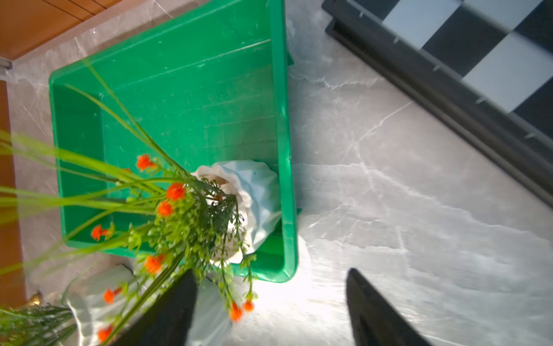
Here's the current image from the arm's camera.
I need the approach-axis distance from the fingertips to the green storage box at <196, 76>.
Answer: 23 cm.
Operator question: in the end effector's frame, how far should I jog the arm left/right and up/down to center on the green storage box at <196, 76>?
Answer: Left: 10 cm, up: 8 cm.
